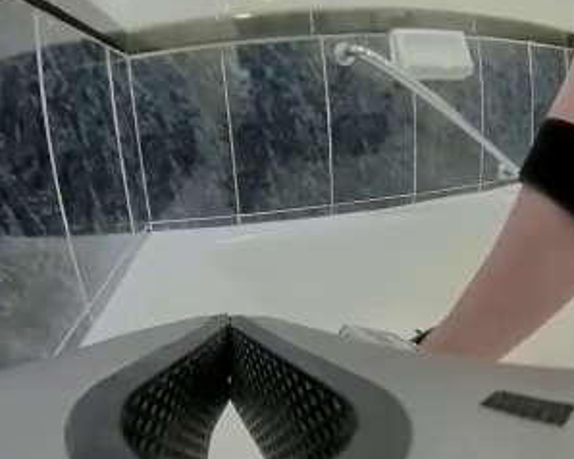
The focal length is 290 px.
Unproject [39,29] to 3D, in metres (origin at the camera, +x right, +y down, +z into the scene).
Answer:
(-0.280, -0.223, 0.207)

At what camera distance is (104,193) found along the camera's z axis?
417mm

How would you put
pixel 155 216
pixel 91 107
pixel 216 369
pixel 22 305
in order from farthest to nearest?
1. pixel 155 216
2. pixel 91 107
3. pixel 22 305
4. pixel 216 369

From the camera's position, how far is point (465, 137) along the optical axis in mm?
734

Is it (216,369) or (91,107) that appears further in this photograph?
(91,107)

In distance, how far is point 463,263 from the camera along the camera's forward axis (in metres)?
0.54

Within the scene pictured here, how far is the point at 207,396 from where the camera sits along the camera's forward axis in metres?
0.09

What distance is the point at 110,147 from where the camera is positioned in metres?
0.44

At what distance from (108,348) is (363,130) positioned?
0.69 metres

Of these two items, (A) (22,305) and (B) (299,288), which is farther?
(B) (299,288)

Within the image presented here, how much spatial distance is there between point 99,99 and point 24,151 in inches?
8.68

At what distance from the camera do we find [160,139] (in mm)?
592

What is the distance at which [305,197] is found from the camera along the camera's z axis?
710 millimetres

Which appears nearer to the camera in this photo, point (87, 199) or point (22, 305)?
point (22, 305)

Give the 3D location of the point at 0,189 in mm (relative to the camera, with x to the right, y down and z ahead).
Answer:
(-257, -24, 186)

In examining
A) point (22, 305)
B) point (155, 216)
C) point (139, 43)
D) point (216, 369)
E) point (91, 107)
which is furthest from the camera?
point (155, 216)

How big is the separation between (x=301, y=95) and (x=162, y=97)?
31.5 cm

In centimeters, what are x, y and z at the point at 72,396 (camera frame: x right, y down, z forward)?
(-4.7, 4.2, 5.4)

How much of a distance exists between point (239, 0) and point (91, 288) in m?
0.63

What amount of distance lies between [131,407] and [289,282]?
459mm

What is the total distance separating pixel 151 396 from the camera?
0.07 m

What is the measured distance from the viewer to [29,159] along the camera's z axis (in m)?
0.23

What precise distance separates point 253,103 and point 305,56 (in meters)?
0.16
